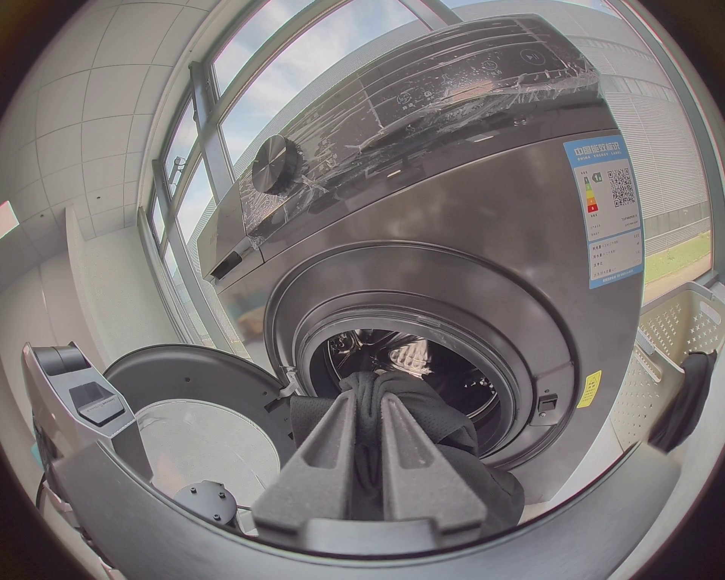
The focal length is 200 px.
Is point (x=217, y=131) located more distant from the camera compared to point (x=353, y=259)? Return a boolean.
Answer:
true
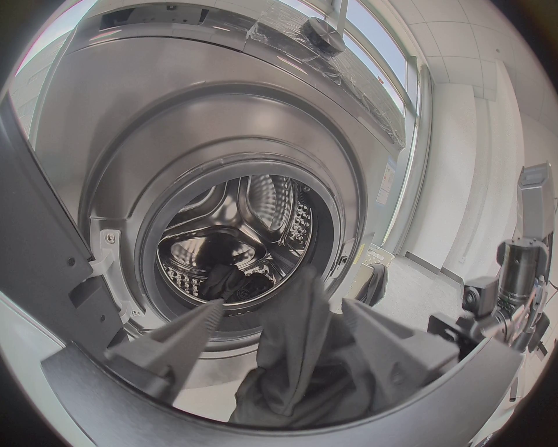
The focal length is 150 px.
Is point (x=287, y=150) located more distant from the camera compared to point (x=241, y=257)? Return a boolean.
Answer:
false
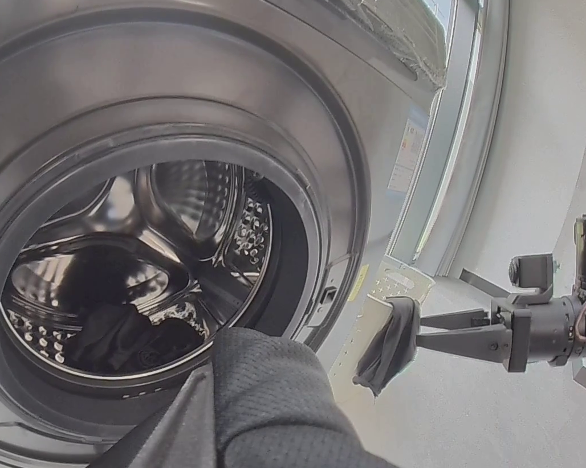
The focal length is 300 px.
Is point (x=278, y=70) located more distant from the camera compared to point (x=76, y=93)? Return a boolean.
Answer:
true
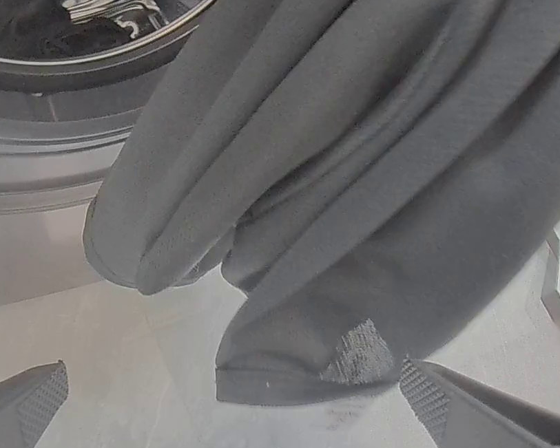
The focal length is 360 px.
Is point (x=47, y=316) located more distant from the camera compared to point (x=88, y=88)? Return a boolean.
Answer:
true
